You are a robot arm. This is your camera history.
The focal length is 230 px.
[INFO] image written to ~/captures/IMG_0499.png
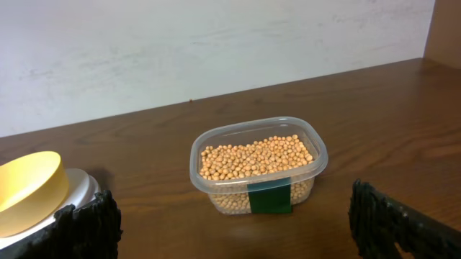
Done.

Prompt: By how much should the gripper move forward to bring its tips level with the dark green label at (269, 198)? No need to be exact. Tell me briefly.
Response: Estimated 13 centimeters.

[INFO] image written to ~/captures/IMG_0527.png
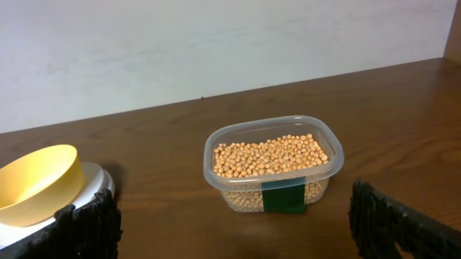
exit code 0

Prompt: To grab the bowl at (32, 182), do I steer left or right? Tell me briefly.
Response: My answer: left.

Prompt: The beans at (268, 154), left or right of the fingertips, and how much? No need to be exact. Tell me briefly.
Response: For the beans at (268, 154): 5 centimeters to the right.

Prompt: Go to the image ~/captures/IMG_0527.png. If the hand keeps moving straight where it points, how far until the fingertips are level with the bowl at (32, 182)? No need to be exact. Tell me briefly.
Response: It's 20 centimeters.

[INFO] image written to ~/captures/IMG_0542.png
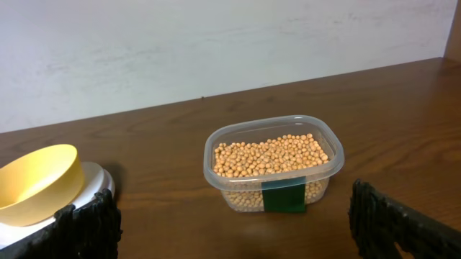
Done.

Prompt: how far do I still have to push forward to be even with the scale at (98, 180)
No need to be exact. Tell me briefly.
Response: Close to 20 centimeters.

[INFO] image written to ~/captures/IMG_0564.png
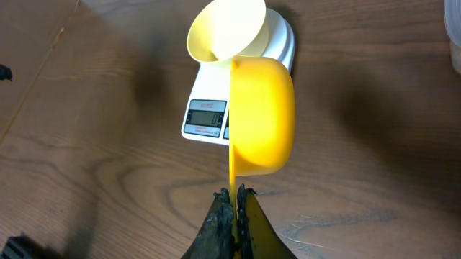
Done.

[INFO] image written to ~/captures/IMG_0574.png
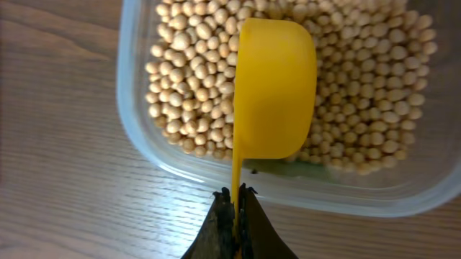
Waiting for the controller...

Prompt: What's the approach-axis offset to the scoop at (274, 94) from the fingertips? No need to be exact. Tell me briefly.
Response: 2 centimeters along the approach axis.

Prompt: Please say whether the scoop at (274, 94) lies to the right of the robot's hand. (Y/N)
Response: Y

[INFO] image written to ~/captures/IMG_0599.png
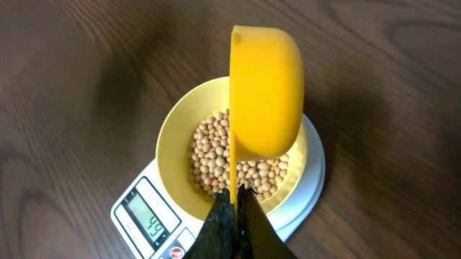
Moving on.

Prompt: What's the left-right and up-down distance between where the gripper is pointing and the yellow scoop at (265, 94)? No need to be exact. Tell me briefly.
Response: You'd go 1 centimeter to the right and 4 centimeters up.

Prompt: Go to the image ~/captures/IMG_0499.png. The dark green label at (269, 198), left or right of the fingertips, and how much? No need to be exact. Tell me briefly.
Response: Best guess: 5 centimeters to the right.

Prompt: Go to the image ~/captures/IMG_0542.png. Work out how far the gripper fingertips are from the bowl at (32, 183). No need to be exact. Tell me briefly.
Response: That's about 37 centimeters.

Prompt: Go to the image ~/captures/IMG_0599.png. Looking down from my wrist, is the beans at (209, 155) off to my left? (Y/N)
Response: Y

